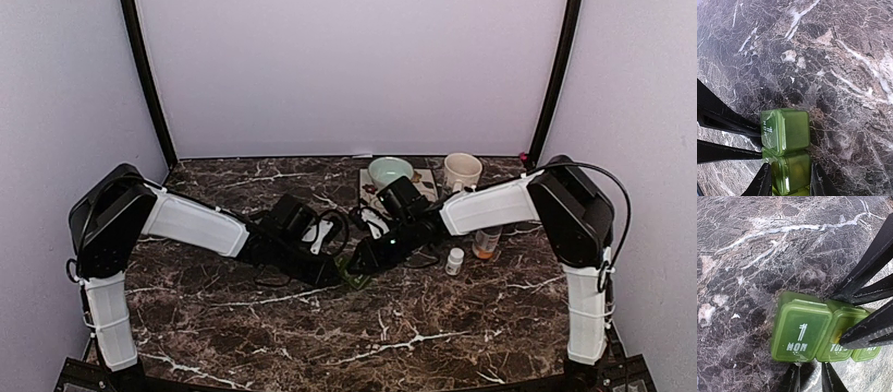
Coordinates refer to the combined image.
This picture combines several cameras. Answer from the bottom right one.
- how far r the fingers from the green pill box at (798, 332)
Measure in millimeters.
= 39
